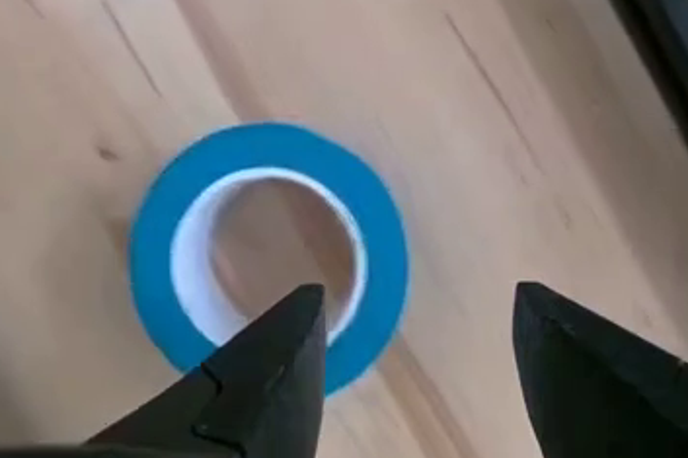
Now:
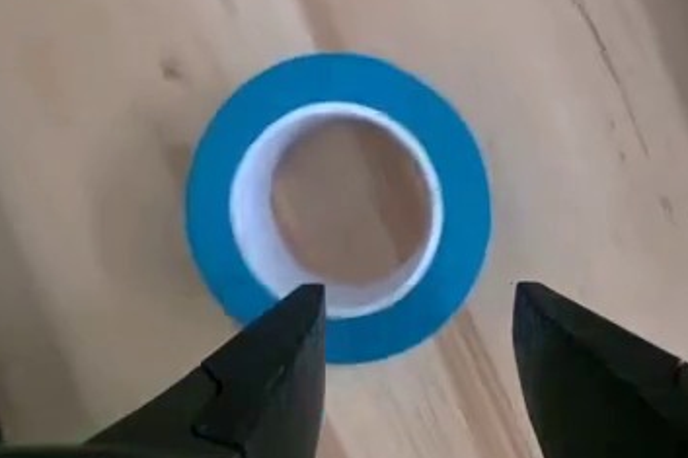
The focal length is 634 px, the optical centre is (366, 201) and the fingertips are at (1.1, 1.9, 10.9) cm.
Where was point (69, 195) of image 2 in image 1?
[16, 275]
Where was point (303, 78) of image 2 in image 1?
[230, 148]
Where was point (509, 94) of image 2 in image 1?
[415, 138]
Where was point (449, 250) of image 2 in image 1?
[376, 285]
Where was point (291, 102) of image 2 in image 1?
[221, 169]
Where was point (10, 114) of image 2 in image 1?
out of view
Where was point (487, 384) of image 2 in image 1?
[428, 399]
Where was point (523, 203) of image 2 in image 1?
[439, 233]
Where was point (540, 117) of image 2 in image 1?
[445, 155]
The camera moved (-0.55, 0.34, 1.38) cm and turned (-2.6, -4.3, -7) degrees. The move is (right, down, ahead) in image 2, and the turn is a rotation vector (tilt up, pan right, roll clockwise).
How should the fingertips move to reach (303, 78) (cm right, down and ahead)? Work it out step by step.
Match in image 1: (230, 148)
Lens distortion: small
Corrected for the turn = (230, 148) rotated by (2.6, 4.3, 7) degrees = (287, 107)
Shift in y = 107 - 78 = 29 px
Pixels from centre = 107 - 201 = -94 px
Depth = (focal length * move down - pixels from centre * move ahead) / shift = (634 * 0.34 - (-94) * 1.38) / 29 = (215.56 - (-129.72)) / 29 = 345.28 / 29 = 11.9 cm
Right of the camera = (x - centre x) * depth / focal length = (303 - 366) * 11.9 / 634 = -1.2 cm
Down from the camera = (y - centre y) * depth / focal length = (78 - 201) * 11.9 / 634 = -2.3 cm
From the fingertips = (right, down, depth) - fingertips = (-1.2, -2.3, 11.9) - (1.1, 1.9, 10.9) = (-2.3, -4.2, 1.0) cm
If I closed now, would that point be between the fingertips? no
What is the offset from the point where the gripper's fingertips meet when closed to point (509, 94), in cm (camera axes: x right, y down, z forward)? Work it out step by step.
Match in image 1: (415, 138)
Lens distortion: small
Corrected for the turn = (415, 138) rotated by (2.6, 4.3, 7) degrees = (473, 118)
Shift in x = 473 - 509 = -36 px
Pixels from centre = 473 - 366 = 107 px
Depth = (focal length * move right - pixels from centre * move ahead) / shift = (634 * (-0.55) - 107 * 1.38) / (-36) = (-348.7 - 147.66) / (-36) = -496.36 / (-36) = 13.8 cm
Right of the camera = (x - centre x) * depth / focal length = (509 - 366) * 13.8 / 634 = 3.1 cm
Down from the camera = (y - centre y) * depth / focal length = (94 - 201) * 13.8 / 634 = -2.3 cm
From the fingertips = (right, down, depth) - fingertips = (3.1, -2.3, 13.8) - (1.1, 1.9, 10.9) = (2.0, -4.2, 2.9) cm
If I closed now, would that point be between the fingertips? no
